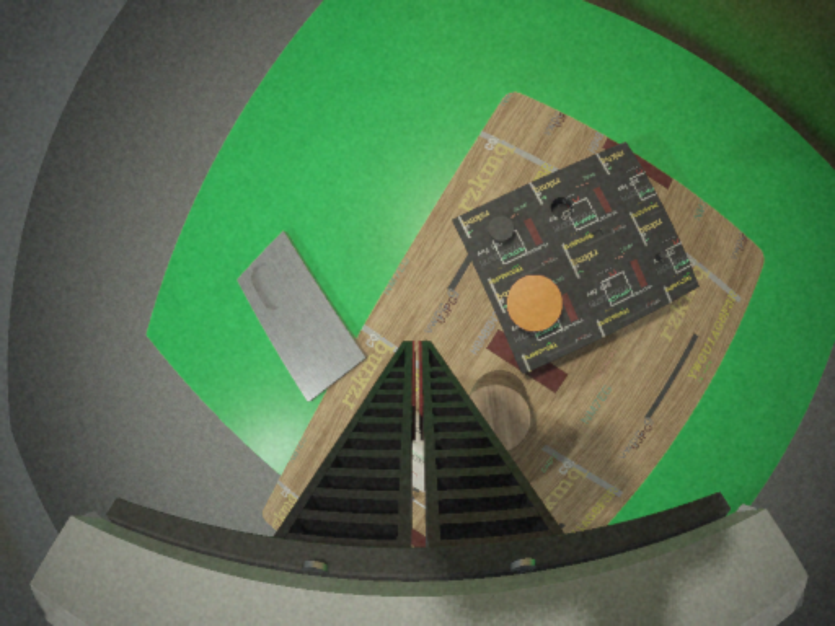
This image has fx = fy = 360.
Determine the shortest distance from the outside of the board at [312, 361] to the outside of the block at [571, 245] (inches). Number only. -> 5.5
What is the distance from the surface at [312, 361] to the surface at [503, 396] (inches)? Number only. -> 8.5
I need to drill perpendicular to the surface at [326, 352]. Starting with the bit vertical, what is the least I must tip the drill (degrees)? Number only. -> 0
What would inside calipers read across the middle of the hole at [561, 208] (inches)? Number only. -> 0.8
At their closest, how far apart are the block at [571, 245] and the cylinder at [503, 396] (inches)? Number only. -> 0.4
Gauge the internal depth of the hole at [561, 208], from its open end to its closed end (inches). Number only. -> 0.6
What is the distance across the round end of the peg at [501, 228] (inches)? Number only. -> 0.8
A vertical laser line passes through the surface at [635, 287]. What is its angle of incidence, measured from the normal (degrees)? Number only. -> 0
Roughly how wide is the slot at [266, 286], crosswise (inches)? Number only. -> 1.3
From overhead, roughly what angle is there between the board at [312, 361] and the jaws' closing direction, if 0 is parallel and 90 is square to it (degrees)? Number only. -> 54
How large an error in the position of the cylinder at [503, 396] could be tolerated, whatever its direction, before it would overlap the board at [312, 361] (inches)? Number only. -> 4.4
